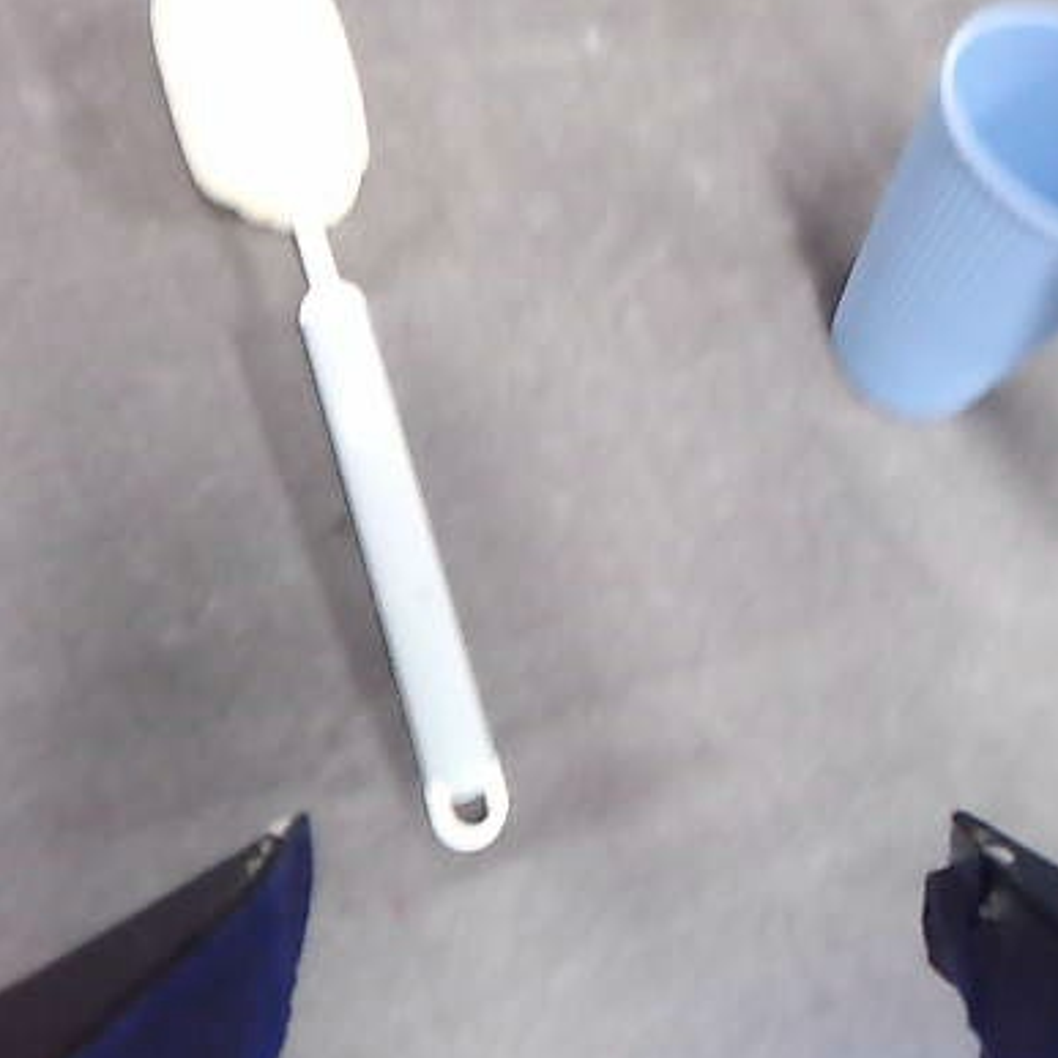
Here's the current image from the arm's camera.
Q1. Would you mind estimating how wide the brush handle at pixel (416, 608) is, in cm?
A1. 1.9 centimetres wide.

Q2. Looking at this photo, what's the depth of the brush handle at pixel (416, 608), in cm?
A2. 33.4 centimetres, roughly.

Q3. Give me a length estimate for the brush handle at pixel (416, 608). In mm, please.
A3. I'd guess 174 millimetres.

